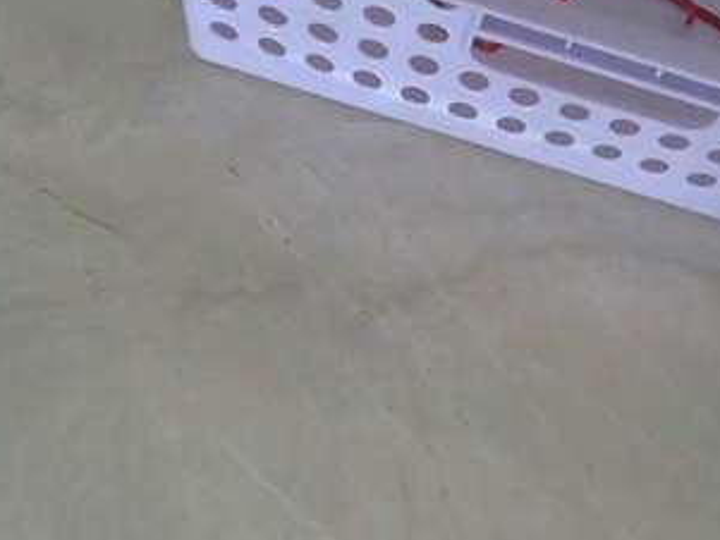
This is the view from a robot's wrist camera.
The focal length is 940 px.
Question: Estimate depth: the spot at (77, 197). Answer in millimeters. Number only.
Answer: 277

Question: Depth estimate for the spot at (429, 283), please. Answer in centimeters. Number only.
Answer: 27.7

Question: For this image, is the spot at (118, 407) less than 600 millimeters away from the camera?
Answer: yes

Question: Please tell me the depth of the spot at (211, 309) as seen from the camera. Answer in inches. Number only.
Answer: 10.5

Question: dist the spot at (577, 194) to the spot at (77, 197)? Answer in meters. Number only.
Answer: 0.152

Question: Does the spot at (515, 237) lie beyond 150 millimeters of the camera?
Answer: yes

